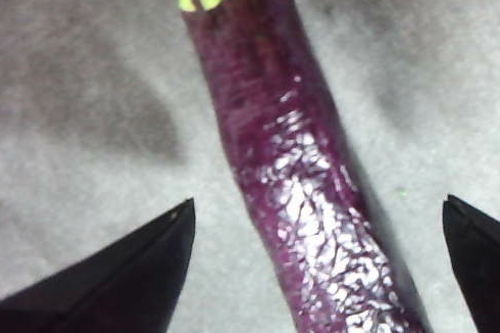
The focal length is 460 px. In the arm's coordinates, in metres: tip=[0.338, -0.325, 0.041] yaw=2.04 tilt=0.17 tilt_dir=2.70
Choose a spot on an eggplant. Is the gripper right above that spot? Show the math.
Eggplant: at (296, 180)
Going straight down, the gripper lands at: (319, 212)
Offset right in the picture ≈ -0.007 m
Offset up in the picture ≈ 0.011 m
Picture right, in the arm's axes = (cos(yaw), sin(yaw)) = (cos(2.04), sin(2.04)) = (-0.452, 0.892)
Picture up, in the arm's axes = (-sin(yaw), cos(yaw)) = (-0.892, -0.452)
Move = offset right × picture right + offset up × picture up = -0.007 × (-0.452, 0.892) + 0.011 × (-0.892, -0.452) = (-0.007, -0.011) m
Target = tip + move = (0.338, -0.325) + (-0.007, -0.011) = (0.331, -0.336) m
Distance to move = √((-0.007)² + (-0.011)²) = 0.013 m
Lined up (within 0.02 m)? 0.013 < 0.02, so yes
